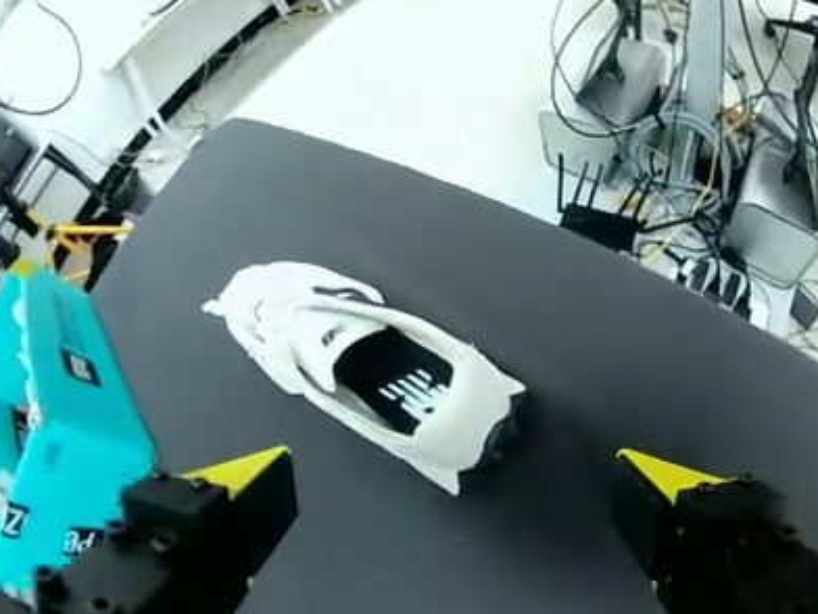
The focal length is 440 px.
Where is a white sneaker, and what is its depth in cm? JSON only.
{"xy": [389, 374], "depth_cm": 30.3}
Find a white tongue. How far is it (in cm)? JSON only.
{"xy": [324, 335], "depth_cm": 26.6}
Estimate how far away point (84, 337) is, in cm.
43.0
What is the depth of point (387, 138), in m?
1.655
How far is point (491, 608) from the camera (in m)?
0.248
